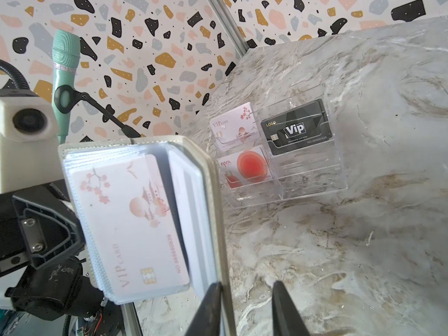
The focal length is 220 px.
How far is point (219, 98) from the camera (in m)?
0.705
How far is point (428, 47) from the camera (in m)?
0.362
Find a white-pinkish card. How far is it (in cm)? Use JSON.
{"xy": [235, 125], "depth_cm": 37.5}
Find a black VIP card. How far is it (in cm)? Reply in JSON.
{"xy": [297, 131], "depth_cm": 32.1}
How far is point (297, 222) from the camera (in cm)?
31.8
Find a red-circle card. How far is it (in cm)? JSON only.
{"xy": [248, 168], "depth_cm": 36.7}
